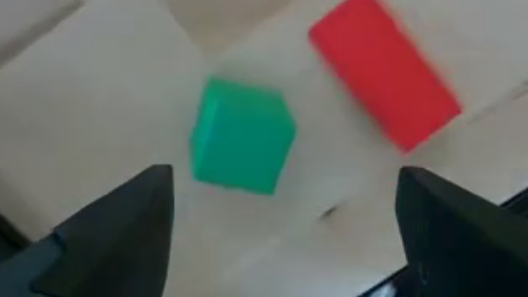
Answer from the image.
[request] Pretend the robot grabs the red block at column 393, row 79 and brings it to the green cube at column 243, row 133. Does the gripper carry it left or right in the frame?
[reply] Left.
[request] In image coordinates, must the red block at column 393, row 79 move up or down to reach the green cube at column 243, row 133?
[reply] Down.
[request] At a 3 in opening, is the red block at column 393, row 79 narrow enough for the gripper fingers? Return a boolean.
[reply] True
